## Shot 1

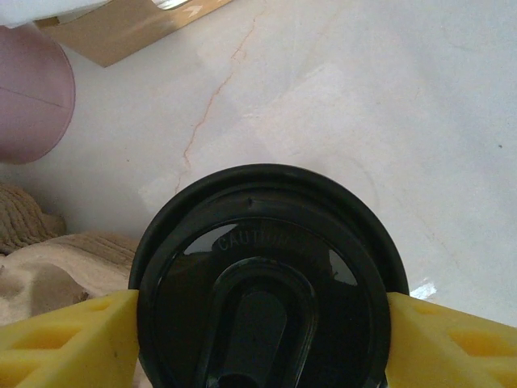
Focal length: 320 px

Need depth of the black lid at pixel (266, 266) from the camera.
approx. 0.082 m
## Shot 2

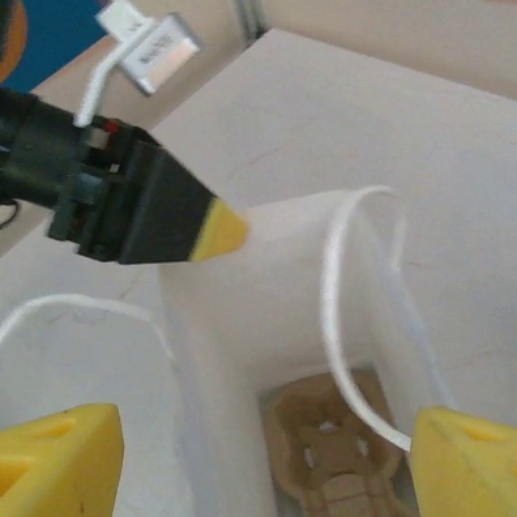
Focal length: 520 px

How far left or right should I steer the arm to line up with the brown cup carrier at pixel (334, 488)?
0.053 m right
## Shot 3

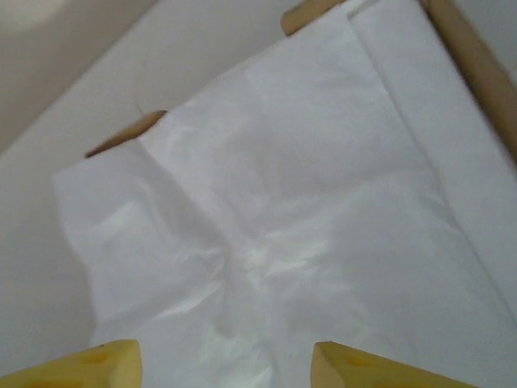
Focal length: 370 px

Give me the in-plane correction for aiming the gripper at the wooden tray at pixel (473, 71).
0.109 m right and 0.061 m up
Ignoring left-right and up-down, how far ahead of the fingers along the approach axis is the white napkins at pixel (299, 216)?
approx. 0.101 m
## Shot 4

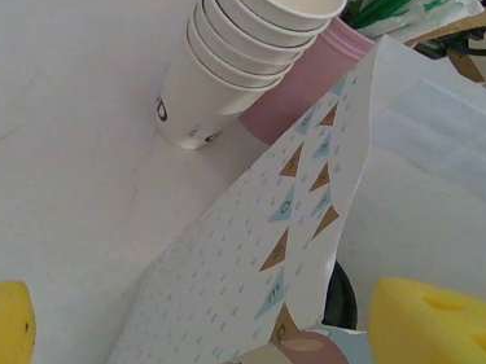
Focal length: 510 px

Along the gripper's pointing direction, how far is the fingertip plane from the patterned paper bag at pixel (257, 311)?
approx. 0.039 m
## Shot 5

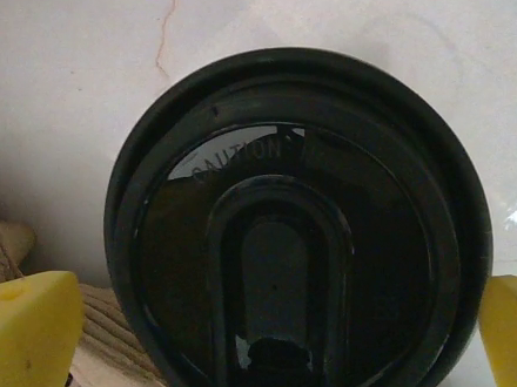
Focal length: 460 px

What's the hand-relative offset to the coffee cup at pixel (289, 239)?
0.001 m right, 0.013 m up and 0.003 m forward
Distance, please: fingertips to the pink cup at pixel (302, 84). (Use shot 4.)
approx. 0.364 m
